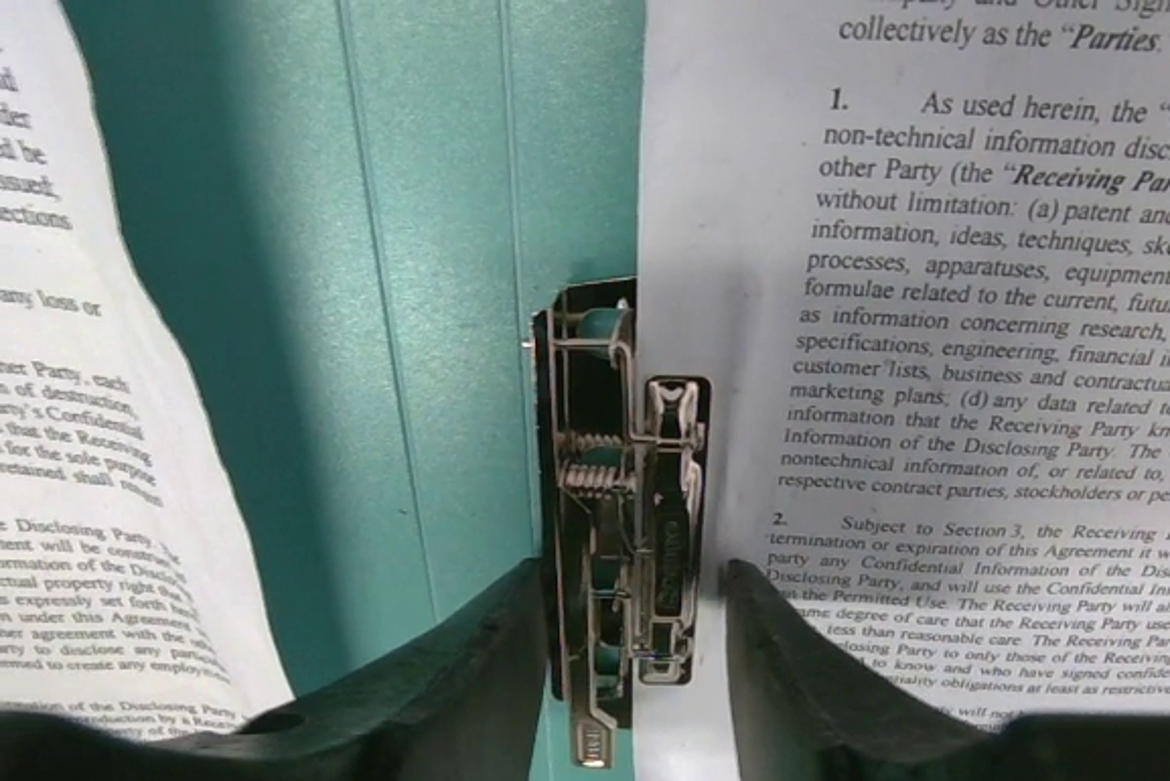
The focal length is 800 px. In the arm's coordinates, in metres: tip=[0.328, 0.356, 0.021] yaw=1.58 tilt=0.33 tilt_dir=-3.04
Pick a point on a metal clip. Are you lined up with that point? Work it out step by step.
Metal clip: pixel (623, 467)
Going straight down, the gripper lands at: (636, 581)
Error right in the picture: about -0.001 m
Error up in the picture: about 0.027 m
Picture right, in the arm's axes = (cos(yaw), sin(yaw)) = (cos(1.58), sin(1.58)) = (-0.009, 1.000)
Picture up, in the arm's axes = (-sin(yaw), cos(yaw)) = (-1.000, -0.009)
Move = error right * picture right + error up * picture up = -0.001 * (-0.009, 1.000) + 0.027 * (-1.000, -0.009) = (-0.027, -0.001) m
New position = tip + move = (0.328, 0.356) + (-0.027, -0.001) = (0.301, 0.355) m
Distance to move = sqrt((-0.027)^2 + (-0.001)^2) = 0.027 m
Lined up (within 0.02 m)? 0.027 >= 0.02, so no
